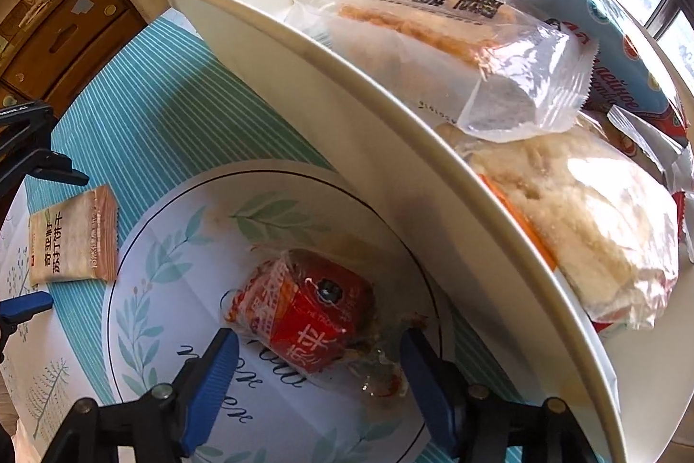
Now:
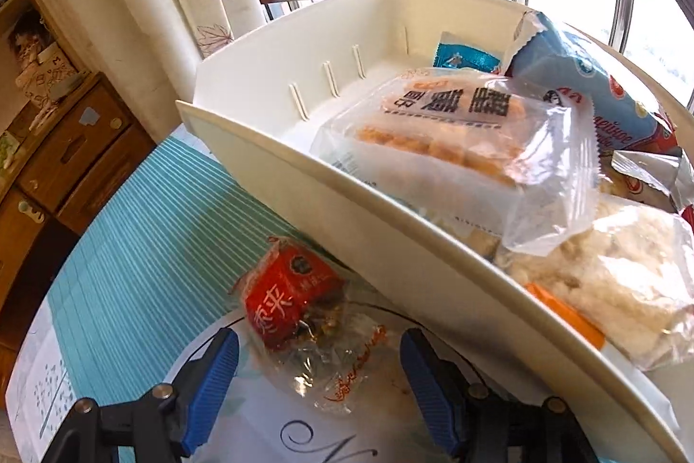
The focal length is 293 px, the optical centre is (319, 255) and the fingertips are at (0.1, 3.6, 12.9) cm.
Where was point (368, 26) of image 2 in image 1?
out of view
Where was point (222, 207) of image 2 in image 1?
[200, 82]
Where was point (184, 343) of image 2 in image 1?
[144, 209]
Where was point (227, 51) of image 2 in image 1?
out of view
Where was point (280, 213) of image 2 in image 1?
[253, 87]
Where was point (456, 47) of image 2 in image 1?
out of view
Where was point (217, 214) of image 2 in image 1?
[195, 88]
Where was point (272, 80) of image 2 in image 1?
out of view
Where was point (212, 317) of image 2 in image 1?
[174, 184]
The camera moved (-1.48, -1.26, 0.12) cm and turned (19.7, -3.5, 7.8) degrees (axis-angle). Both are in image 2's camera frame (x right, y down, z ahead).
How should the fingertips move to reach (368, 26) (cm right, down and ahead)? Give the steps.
Match in image 1: out of view, so can't triangulate
Depth by eye ~ 19.7 cm
Right of the camera ~ 4.3 cm
Down from the camera ~ -20.2 cm
Offset = (right, down, depth) - fingertips = (4.3, -20.2, 19.7) - (0.1, 3.6, 12.9) = (4.2, -23.8, 6.8) cm
Between the fingers? no
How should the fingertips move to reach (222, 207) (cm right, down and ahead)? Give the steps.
Match in image 1: (200, 82)
Lens distortion: too large to triangulate
Depth by eye ~ 20.1 cm
Right of the camera ~ -7.1 cm
Down from the camera ~ -3.5 cm
Offset = (right, down, depth) - fingertips = (-7.1, -3.5, 20.1) - (0.1, 3.6, 12.9) = (-7.2, -7.1, 7.2) cm
Between the fingers? no
